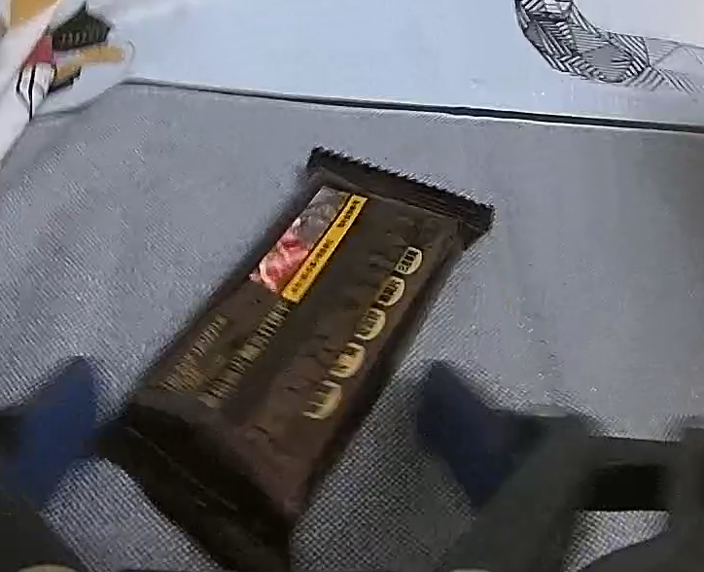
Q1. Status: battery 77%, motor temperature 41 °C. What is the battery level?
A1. The battery level is 77%.

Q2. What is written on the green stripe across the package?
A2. The stripe is yellow, not green.

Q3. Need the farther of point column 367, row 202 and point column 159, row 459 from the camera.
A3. Point column 367, row 202 is further away.

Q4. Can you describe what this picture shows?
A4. A wrapped item in a dark package lies on a grey woven surface between two blue-tipped gripper fingers, with white patterned material behind it.

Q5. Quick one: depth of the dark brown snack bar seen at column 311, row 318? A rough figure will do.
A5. The depth is 7 inches.

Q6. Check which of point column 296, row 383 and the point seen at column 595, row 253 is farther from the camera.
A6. the point seen at column 595, row 253

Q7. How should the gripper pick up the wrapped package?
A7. Grip it gently by its long sides.

